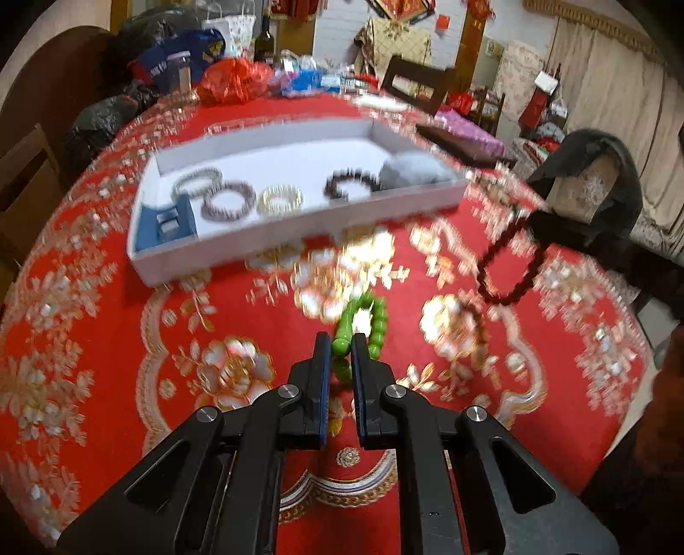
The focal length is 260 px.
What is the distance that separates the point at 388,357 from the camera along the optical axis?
6.18 inches

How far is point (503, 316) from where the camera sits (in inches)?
7.30

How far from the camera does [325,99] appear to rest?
582mm

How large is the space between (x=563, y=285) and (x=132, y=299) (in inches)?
16.68

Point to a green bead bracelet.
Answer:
(363, 318)

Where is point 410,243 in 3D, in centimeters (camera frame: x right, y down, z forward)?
(6.5, -3.2, 22.8)

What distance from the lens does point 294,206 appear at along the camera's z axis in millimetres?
239

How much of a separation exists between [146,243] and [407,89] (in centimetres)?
332.6

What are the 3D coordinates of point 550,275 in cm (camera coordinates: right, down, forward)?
(24.1, -0.5, 22.7)

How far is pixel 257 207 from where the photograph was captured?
233 millimetres

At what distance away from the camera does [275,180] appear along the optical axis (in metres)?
0.270

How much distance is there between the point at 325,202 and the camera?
0.816ft

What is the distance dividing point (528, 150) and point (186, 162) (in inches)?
114.98

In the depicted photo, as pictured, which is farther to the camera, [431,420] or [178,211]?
[178,211]

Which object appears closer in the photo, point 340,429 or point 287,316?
point 340,429

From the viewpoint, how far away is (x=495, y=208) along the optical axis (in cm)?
29.7

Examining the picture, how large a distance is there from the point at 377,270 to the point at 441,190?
12.1cm

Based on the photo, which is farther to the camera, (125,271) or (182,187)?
(182,187)
